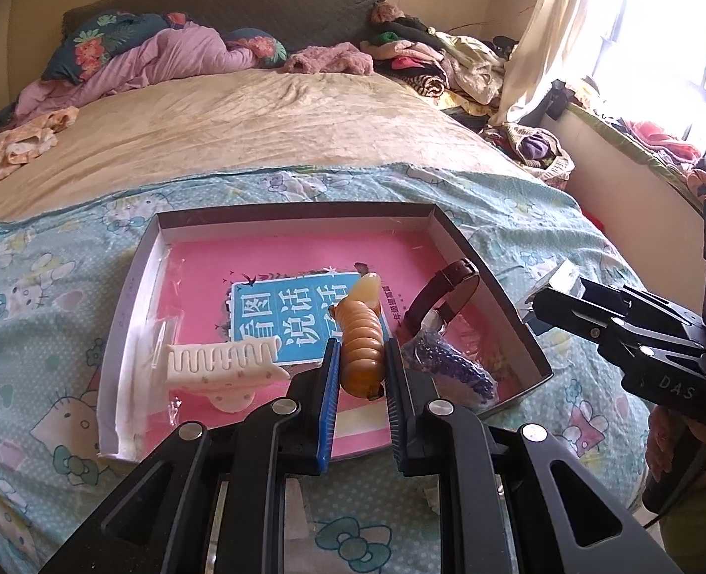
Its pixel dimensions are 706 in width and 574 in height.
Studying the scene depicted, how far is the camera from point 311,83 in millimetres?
906

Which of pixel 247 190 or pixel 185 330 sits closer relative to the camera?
pixel 185 330

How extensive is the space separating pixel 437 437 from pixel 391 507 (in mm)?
130

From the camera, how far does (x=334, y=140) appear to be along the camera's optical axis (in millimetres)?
530

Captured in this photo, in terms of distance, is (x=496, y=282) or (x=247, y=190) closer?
(x=496, y=282)

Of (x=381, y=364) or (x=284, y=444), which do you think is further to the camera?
(x=381, y=364)

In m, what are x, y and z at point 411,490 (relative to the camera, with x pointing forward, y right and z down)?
(0.164, 0.036, 0.132)

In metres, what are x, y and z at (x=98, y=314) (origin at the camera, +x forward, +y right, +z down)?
(0.196, -0.219, 0.026)

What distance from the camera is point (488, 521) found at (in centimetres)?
4.0

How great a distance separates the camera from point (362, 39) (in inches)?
58.28

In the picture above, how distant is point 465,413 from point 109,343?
0.202 metres

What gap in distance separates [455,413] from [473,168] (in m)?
0.598

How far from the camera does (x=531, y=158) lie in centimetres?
124.9

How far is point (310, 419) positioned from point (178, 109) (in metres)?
0.854

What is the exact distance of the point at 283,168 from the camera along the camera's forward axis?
398mm

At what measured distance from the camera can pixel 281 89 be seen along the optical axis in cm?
80.9

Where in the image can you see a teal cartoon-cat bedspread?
[38, 307]

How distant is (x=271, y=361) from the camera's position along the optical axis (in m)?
0.167
